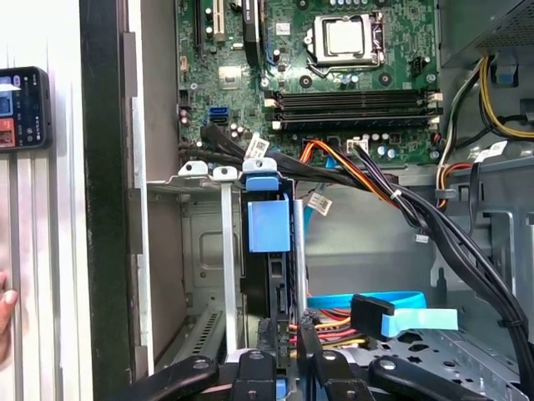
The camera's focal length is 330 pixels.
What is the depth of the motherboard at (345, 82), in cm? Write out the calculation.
True span ~ 24.4 cm
Edge pixels: (178, 82), (437, 82)
Span in pixels = 437 - 178 = 259 px
Distance from the camera = focal length * true span / span in pixels = 330 * 24.4 / 259 = 31.1 cm
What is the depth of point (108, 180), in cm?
15.2
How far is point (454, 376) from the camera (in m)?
0.21
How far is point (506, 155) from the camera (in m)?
0.22
